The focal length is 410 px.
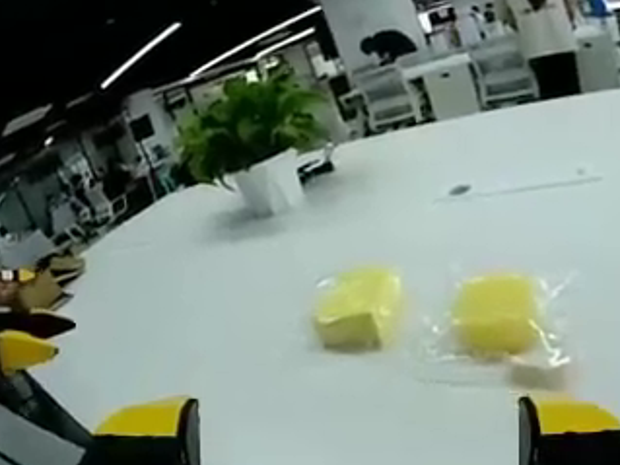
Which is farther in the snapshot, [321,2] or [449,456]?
[321,2]

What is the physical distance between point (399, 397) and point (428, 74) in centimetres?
319.1

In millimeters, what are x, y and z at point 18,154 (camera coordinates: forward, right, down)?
(5032, -4492, -1127)

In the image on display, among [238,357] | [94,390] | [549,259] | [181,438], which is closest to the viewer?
[181,438]

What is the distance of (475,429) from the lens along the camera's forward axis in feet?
0.858

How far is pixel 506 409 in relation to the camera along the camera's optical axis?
263 mm

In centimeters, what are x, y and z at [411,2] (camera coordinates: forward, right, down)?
(535.6, 144.2, -346.2)

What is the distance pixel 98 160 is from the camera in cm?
588.4

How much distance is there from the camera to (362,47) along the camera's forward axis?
17.285ft

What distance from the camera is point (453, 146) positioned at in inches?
35.40

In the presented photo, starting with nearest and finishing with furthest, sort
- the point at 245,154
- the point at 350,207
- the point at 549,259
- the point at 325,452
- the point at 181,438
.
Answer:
the point at 181,438
the point at 325,452
the point at 549,259
the point at 350,207
the point at 245,154

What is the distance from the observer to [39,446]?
26.5 centimetres

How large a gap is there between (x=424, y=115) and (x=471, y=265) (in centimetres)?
312.8

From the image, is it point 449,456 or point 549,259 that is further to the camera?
point 549,259

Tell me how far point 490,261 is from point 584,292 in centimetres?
13.3

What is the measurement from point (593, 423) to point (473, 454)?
0.211 m

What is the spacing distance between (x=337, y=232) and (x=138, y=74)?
6.604 meters

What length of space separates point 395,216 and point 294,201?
343 millimetres

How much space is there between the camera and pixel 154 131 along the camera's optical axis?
18.961 ft

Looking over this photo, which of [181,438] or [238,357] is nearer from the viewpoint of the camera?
[181,438]

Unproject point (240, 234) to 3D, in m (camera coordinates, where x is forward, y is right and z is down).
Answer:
(0.938, -0.161, 0.005)

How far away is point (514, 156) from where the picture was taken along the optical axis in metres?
0.705

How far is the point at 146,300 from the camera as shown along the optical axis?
793 millimetres
